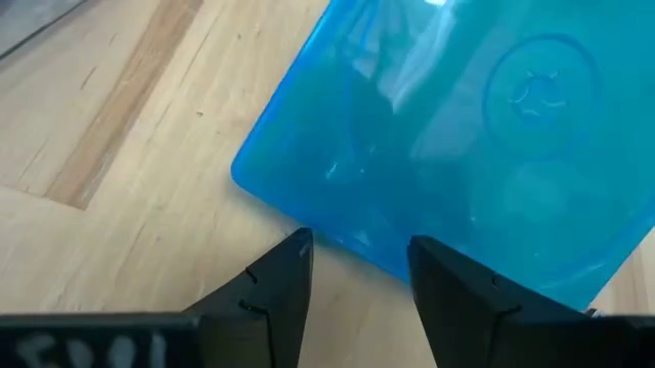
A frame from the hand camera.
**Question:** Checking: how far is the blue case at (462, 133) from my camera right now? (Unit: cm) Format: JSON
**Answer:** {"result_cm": 11.0}

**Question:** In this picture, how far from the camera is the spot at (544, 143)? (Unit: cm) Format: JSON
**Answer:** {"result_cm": 11.2}

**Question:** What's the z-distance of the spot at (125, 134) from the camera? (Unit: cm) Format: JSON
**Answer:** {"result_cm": 9.1}

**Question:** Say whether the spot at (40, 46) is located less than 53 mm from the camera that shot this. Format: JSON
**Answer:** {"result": false}

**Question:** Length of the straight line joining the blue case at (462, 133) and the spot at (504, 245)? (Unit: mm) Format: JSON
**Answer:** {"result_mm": 41}

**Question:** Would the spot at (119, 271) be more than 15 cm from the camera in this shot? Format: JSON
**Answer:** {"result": false}

